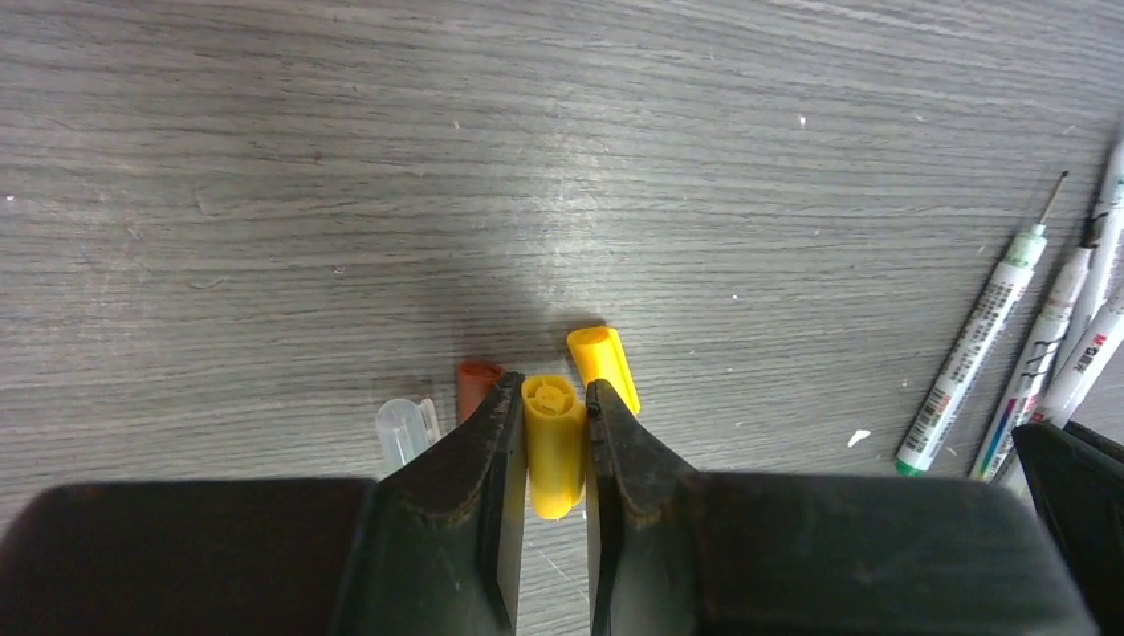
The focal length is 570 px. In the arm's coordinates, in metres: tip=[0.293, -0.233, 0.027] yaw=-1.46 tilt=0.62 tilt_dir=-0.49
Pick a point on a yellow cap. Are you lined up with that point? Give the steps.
Yellow cap: at (595, 345)
Where the gripper would land if lowered vertically: (537, 371)
Offset right in the image ≈ 0.012 m
Offset up in the image ≈ 0.011 m
Image right, in the arm's axes = (cos(yaw), sin(yaw)) = (cos(-1.46), sin(-1.46)) = (0.111, -0.994)
Image up, in the arm's axes = (-sin(yaw), cos(yaw)) = (0.994, 0.111)
Move = offset right · image right + offset up · image up = 0.012 · (0.111, -0.994) + 0.011 · (0.994, 0.111) = (0.012, -0.011) m
Target = tip + move = (0.293, -0.233) + (0.012, -0.011) = (0.305, -0.244) m
Length of the move = √(0.012² + (-0.011)²) = 0.016 m
Lined up (within 0.02 m)? 0.016 < 0.02, so yes
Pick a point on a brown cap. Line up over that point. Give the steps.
Brown cap: at (477, 374)
Where the gripper would land if lowered vertically: (537, 371)
Offset right in the image ≈ -0.019 m
Offset up in the image ≈ 0.005 m
Image right, in the arm's axes = (cos(yaw), sin(yaw)) = (cos(-1.46), sin(-1.46)) = (0.111, -0.994)
Image up, in the arm's axes = (-sin(yaw), cos(yaw)) = (0.994, 0.111)
Move = offset right · image right + offset up · image up = -0.019 · (0.111, -0.994) + 0.005 · (0.994, 0.111) = (0.003, 0.019) m
Target = tip + move = (0.293, -0.233) + (0.003, 0.019) = (0.296, -0.214) m
Length of the move = √(0.003² + 0.019²) = 0.019 m
Lined up to begin with (within 0.02 m)? 0.019 < 0.02, so yes
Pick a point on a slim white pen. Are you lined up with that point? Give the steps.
Slim white pen: at (1106, 221)
Where the gripper would land if lowered vertically: (537, 371)
Offset right in the image ≈ 0.224 m
Offset up in the image ≈ 0.028 m
Image right, in the arm's axes = (cos(yaw), sin(yaw)) = (cos(-1.46), sin(-1.46)) = (0.111, -0.994)
Image up, in the arm's axes = (-sin(yaw), cos(yaw)) = (0.994, 0.111)
Move = offset right · image right + offset up · image up = 0.224 · (0.111, -0.994) + 0.028 · (0.994, 0.111) = (0.053, -0.220) m
Target = tip + move = (0.293, -0.233) + (0.053, -0.220) = (0.346, -0.453) m
Length of the move = √(0.053² + (-0.220)²) = 0.226 m
Lined up (within 0.02 m)? 0.226 ≥ 0.02, so no
